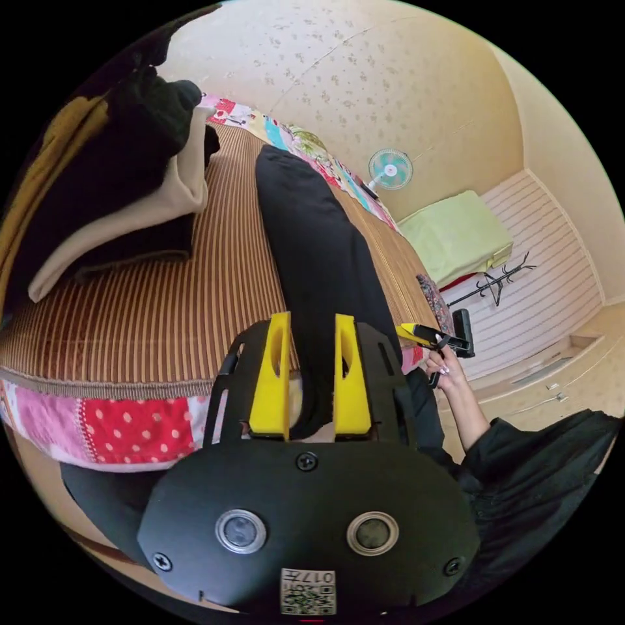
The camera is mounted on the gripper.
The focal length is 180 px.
Pixel x=272, y=291 — depth? approx. 26.8 cm
camera distance: pixel x=378, y=166 less than pixel x=449, y=252? yes
checking depth order, pixel x=472, y=319 or pixel x=245, y=225 nearer the camera? pixel x=245, y=225
Range to pixel x=397, y=263? approx. 86.8 cm
For this image, determine the depth of pixel x=280, y=181. approx. 37.5 cm
What distance is there between pixel x=272, y=291 and pixel x=472, y=319? approx. 274.9 cm
